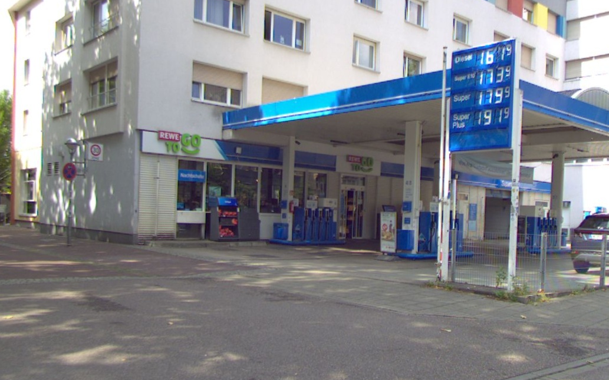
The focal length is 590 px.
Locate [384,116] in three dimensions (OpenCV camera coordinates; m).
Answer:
(2.57, -2.24, 18.93)

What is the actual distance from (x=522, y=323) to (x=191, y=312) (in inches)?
179

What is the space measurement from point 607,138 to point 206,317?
19.0m

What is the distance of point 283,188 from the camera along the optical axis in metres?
24.0

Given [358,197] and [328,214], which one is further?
[358,197]

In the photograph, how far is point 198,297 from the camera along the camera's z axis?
9041 mm

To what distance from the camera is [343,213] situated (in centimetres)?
2707

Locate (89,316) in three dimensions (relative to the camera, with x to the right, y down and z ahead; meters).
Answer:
(-2.71, 1.54, 7.32)

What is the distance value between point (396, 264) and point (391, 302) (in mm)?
7665

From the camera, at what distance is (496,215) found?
39.4 metres

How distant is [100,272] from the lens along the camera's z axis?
1237 centimetres

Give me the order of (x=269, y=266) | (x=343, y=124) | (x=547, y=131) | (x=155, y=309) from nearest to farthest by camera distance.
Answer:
(x=155, y=309)
(x=269, y=266)
(x=343, y=124)
(x=547, y=131)

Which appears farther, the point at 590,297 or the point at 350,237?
the point at 350,237

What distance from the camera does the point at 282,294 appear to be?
9.76 meters

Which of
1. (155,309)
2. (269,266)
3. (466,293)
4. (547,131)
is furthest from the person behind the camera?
(547,131)

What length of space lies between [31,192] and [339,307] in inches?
1120

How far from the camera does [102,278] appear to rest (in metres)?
11.0

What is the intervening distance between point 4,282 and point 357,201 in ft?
63.5

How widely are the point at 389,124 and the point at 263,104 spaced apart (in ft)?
14.5

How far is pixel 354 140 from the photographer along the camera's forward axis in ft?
80.1

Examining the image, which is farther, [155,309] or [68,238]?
[68,238]

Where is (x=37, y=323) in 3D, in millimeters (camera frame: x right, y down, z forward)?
(-3078, 1484, 6667)

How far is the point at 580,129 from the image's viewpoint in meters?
22.2
